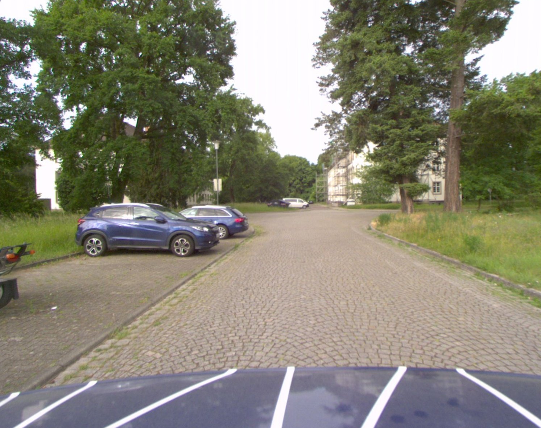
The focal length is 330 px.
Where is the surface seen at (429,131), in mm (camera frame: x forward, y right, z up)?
(19269, 9756, 4984)

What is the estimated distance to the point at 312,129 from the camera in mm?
26257

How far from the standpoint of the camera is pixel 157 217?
10.0m

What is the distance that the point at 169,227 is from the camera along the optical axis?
9952 millimetres

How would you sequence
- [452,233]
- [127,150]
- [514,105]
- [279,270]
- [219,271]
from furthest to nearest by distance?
[127,150], [514,105], [452,233], [219,271], [279,270]

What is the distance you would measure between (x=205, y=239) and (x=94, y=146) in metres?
25.1

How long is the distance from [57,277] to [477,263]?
985cm

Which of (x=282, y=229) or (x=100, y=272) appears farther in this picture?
(x=282, y=229)

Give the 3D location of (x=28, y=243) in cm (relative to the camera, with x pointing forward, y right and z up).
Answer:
(975, -668, -79)

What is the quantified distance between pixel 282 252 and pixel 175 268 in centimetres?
338

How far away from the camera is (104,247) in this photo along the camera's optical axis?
10079mm

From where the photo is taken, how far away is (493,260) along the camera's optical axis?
725 centimetres

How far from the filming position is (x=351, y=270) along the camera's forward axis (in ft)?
25.7

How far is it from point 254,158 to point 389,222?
48790mm

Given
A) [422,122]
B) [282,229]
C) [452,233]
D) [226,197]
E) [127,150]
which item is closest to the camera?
[452,233]

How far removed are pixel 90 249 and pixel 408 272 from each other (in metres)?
8.84

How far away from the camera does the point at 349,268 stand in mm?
8168

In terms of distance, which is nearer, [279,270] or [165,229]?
[279,270]

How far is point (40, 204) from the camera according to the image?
1175 inches

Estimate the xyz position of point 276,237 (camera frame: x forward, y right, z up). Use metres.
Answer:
(15.54, 0.38, -1.10)

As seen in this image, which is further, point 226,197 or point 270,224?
point 226,197

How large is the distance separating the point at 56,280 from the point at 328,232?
39.7ft

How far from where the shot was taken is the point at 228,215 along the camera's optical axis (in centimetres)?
1448
